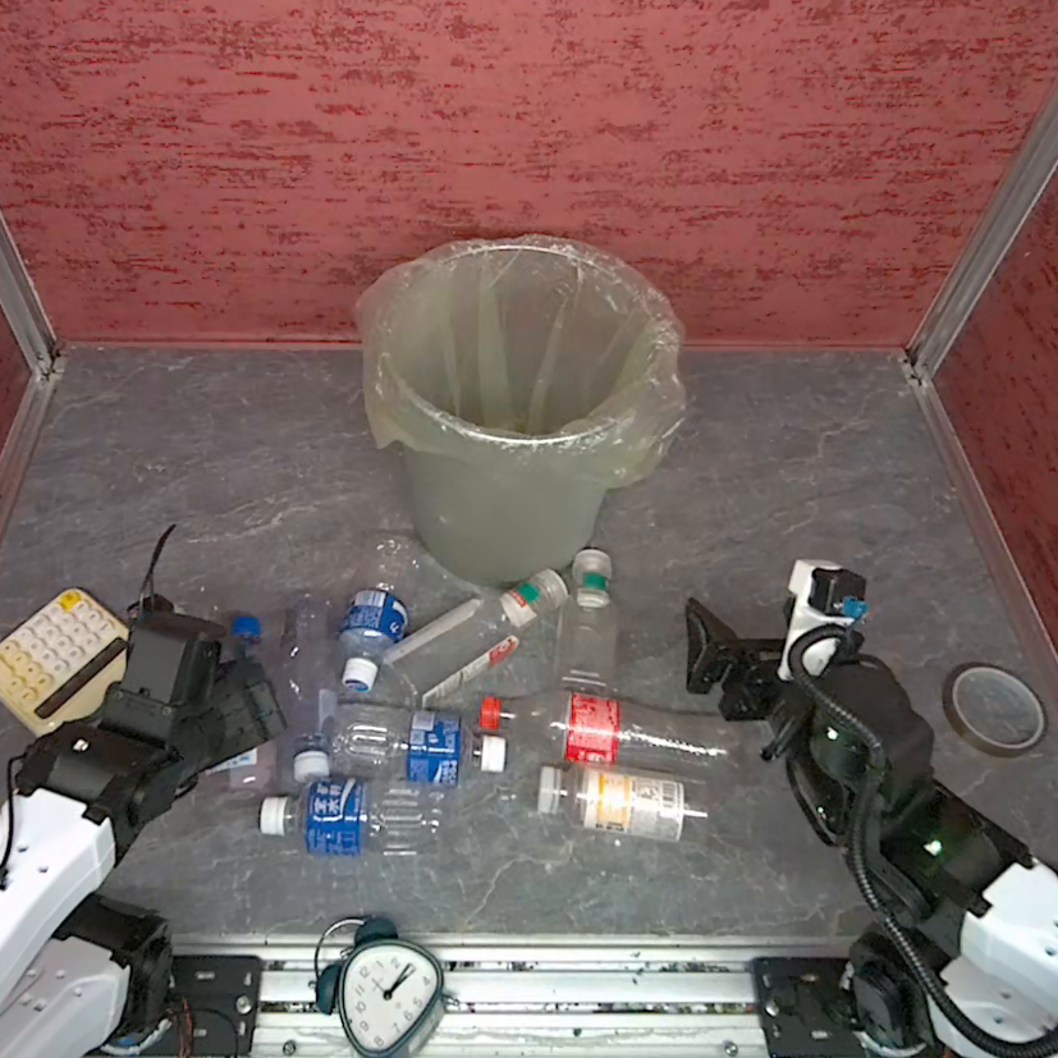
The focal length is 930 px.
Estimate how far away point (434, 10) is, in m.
0.905
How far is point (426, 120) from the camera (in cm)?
99.8
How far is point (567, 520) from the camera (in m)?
0.947
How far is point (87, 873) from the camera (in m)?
0.546
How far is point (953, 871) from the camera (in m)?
0.583
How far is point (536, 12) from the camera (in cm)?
90.6
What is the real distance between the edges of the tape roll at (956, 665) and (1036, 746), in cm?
9.7
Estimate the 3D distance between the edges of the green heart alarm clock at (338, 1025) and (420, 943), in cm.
8.4
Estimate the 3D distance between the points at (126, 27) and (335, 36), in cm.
21.0
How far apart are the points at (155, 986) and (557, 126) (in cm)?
87.6
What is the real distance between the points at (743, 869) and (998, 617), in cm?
41.9
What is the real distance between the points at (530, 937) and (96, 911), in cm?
36.4
